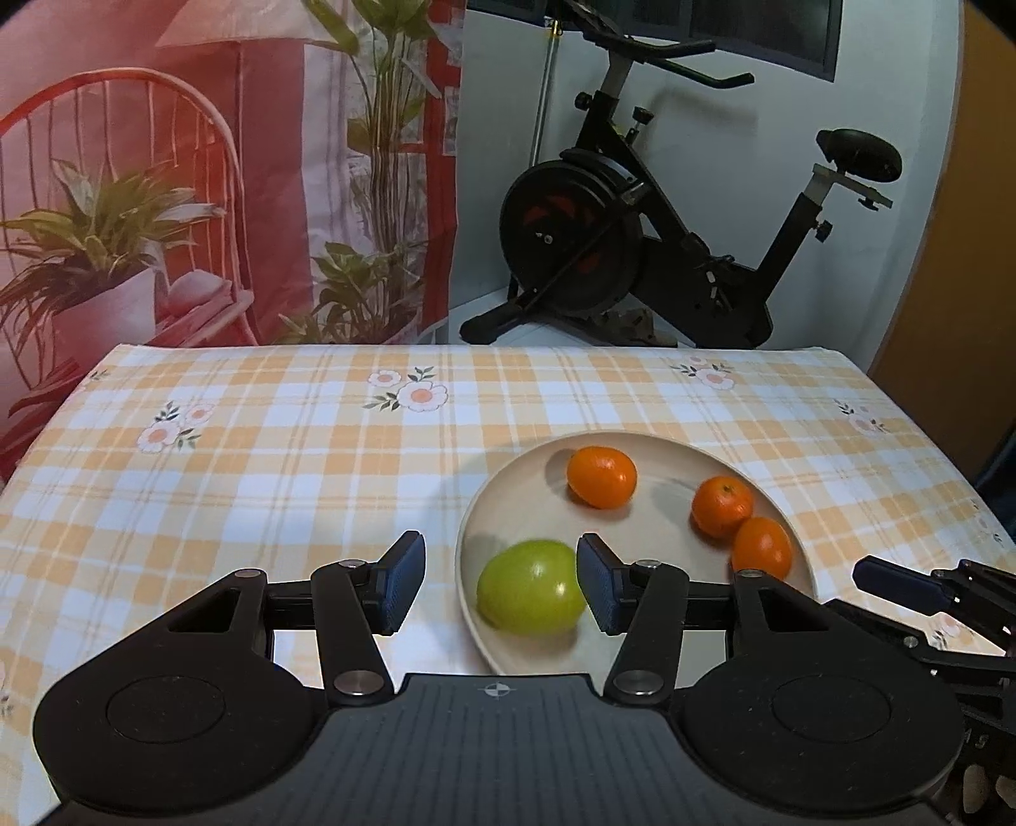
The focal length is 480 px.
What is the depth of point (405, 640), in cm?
20.8
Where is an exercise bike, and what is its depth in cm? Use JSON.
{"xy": [576, 250], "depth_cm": 124.2}
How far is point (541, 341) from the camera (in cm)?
141.0
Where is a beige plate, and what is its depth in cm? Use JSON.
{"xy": [524, 503], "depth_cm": 26.5}
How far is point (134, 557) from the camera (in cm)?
21.5
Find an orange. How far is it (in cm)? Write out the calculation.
Position in the image: (601, 474)
Opposite edges: (566, 477), (636, 477)
Size in pixels = 636 - 566 = 70 px
Real size ≈ 4.0 cm
Depth = focal length * real size / size in pixels = 480 * 4.0 / 70 = 27.4 cm
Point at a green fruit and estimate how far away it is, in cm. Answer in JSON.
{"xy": [527, 589], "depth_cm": 18.8}
